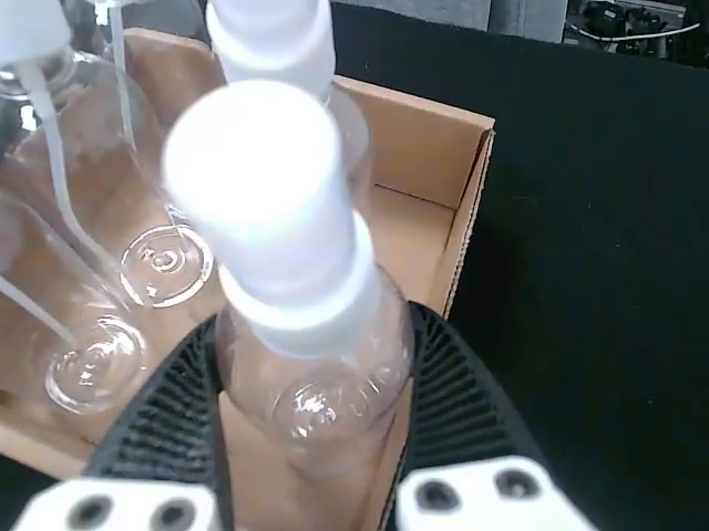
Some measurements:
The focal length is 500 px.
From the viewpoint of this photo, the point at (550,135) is 23.1 cm away.
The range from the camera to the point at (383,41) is 27.1 cm.
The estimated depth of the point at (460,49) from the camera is 26.5 cm.
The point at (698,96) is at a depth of 23.7 cm.
